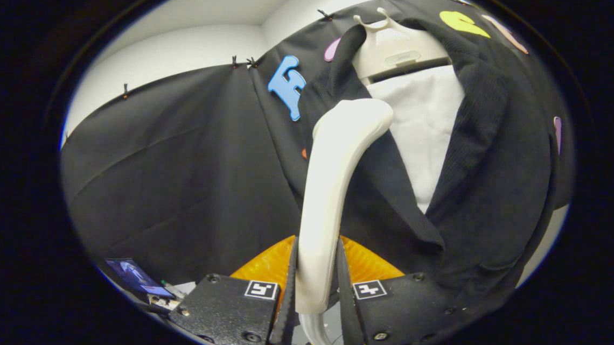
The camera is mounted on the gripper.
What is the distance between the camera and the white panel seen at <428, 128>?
Around 155 mm.
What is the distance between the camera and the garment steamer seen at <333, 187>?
Around 125 mm.
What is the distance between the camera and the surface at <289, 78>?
Around 744 mm.
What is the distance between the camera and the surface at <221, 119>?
Around 756 mm.
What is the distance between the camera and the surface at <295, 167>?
Around 905 mm.
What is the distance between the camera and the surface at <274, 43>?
Around 1334 mm.
